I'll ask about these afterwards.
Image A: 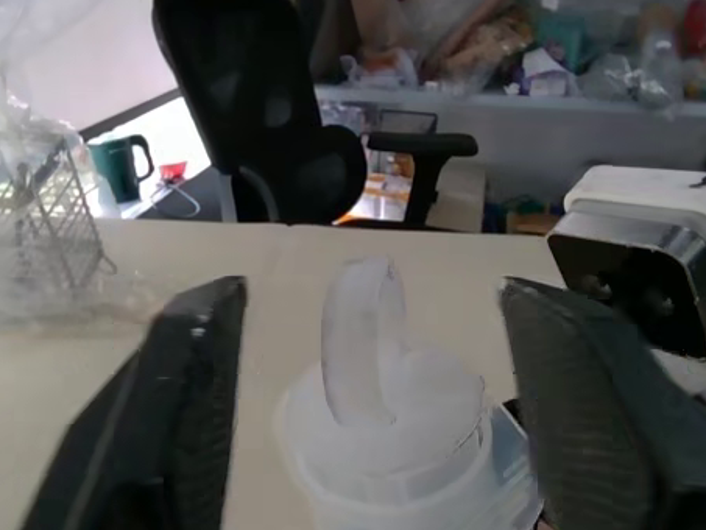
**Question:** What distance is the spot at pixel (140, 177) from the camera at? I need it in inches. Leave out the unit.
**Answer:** 55.6

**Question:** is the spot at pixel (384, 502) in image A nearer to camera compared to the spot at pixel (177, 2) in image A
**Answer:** yes

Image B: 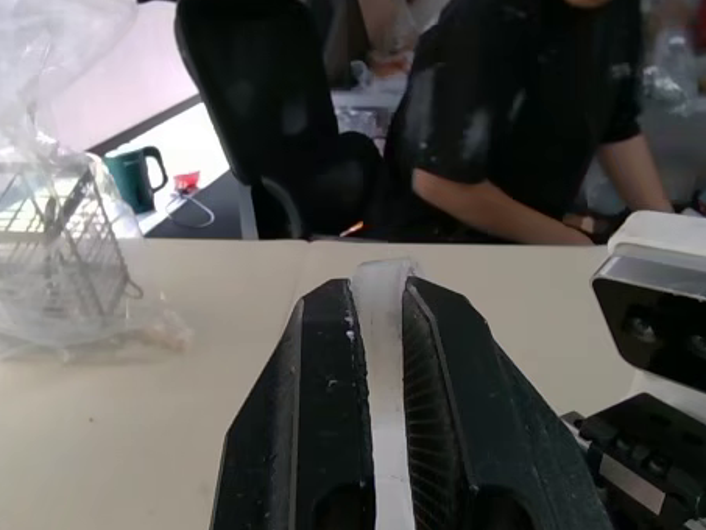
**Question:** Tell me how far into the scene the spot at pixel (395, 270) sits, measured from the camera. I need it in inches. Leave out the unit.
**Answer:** 3.9

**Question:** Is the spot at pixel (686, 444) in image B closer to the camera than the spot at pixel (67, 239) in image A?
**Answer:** yes

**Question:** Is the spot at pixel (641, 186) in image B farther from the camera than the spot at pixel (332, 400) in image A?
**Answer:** yes

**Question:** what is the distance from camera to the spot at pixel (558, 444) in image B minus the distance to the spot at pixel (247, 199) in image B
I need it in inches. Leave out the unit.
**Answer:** -38.1

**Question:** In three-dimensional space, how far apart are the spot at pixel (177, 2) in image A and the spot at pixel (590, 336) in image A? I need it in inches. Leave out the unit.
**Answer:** 38.1

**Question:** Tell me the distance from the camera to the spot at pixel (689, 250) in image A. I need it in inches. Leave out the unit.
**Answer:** 5.9

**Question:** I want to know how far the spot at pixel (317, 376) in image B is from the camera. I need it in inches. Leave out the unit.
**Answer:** 2.8

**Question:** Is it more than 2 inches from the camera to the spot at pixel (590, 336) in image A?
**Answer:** yes

